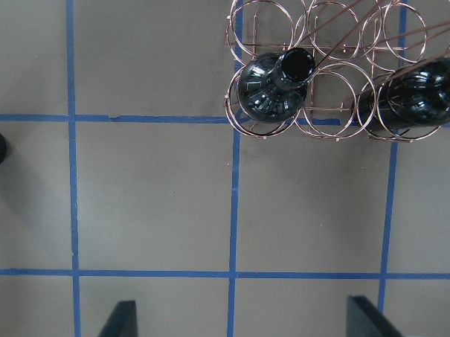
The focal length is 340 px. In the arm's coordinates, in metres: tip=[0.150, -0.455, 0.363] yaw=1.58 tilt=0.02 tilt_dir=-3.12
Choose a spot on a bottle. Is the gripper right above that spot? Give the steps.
Bottle: at (265, 82)
Spot straight below the gripper: (222, 199)
Gap right in the image ≈ 0.039 m
Gap up in the image ≈ 0.138 m
Image right, in the arm's axes = (cos(yaw), sin(yaw)) = (cos(1.58), sin(1.58)) = (-0.009, 1.000)
Image up, in the arm's axes = (-sin(yaw), cos(yaw)) = (-1.000, -0.009)
Move = gap right × image right + gap up × image up = 0.039 × (-0.009, 1.000) + 0.138 × (-1.000, -0.009) = (-0.138, 0.038) m
Target = tip + move = (0.150, -0.455) + (-0.138, 0.038) = (0.012, -0.417) m
Length of the move = √((-0.138)² + 0.038²) = 0.143 m
Lined up (within 0.02 m)? 0.143 ≥ 0.02, so no
